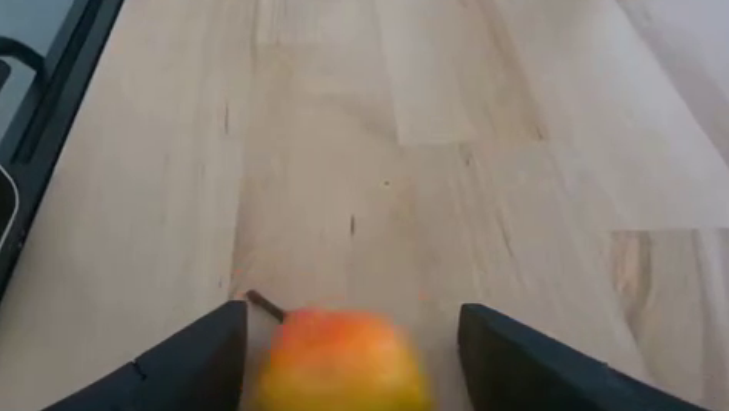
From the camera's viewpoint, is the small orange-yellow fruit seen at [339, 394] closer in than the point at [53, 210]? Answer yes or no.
yes
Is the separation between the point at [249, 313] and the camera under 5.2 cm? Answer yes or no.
no
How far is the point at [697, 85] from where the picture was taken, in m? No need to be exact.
It's roughly 0.17 m from the lens.
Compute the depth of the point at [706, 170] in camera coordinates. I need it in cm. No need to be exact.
It's roughly 15 cm from the lens.
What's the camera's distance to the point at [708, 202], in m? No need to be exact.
Approximately 0.14 m.
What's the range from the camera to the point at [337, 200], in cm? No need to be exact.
That's 14 cm.
